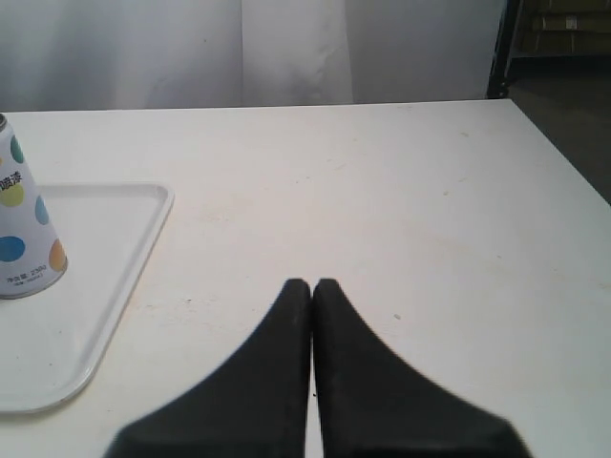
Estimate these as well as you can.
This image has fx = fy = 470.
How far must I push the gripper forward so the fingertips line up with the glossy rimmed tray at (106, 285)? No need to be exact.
That'd be 9 inches.
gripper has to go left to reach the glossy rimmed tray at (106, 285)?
yes
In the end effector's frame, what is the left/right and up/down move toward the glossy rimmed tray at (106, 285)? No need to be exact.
It's 6 inches left and 5 inches down in the gripper's frame.
